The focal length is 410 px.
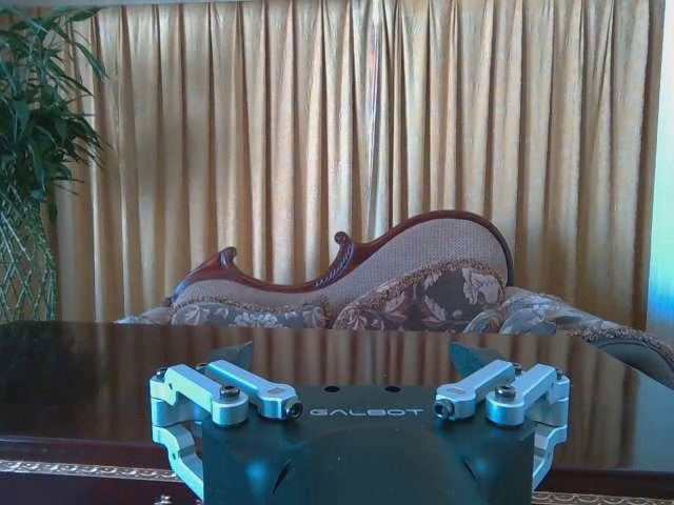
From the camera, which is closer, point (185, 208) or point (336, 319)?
point (336, 319)

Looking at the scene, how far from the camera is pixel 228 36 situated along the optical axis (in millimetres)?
2484

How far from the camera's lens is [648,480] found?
0.37 metres

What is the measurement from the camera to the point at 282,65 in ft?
8.11

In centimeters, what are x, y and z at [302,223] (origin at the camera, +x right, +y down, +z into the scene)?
(-18.5, -19.7, 254.4)

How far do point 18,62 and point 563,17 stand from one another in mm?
2923

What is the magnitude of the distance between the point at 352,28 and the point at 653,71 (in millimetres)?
1735

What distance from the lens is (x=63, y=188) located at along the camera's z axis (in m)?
2.56

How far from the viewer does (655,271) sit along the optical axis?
1993mm

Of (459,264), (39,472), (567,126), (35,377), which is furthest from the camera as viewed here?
(567,126)

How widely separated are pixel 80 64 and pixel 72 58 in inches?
2.22

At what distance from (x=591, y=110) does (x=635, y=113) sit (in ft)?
0.77

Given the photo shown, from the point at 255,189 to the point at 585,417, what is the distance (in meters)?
2.29

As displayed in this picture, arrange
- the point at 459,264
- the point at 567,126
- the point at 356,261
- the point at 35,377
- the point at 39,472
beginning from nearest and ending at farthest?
the point at 39,472 → the point at 35,377 → the point at 459,264 → the point at 356,261 → the point at 567,126

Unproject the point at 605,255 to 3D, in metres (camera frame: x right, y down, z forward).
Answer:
(1.629, -0.002, 2.448)

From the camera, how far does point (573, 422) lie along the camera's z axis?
1.507ft

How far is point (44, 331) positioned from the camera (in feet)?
2.67

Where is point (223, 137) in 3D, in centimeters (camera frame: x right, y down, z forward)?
(-67.3, -73.2, 254.0)

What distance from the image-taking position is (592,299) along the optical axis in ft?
8.10

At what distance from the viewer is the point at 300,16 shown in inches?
96.32

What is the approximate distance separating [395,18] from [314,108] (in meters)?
0.71

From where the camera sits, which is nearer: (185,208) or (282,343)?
(282,343)
